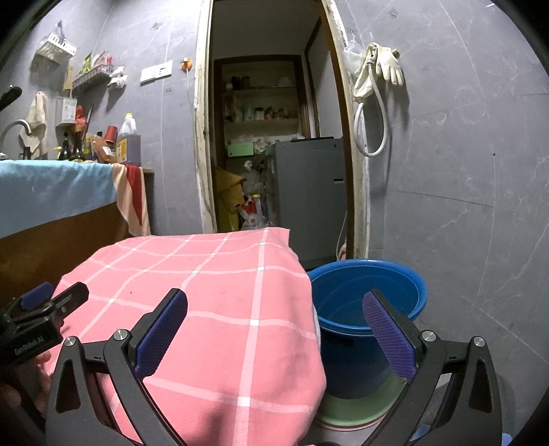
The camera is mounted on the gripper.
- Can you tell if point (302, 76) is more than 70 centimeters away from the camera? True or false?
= true
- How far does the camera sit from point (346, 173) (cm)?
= 102.4
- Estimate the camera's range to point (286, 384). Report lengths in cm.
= 14.8
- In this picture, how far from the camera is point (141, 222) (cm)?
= 68.8
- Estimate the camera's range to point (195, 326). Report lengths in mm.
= 202
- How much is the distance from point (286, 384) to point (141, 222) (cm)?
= 75.8
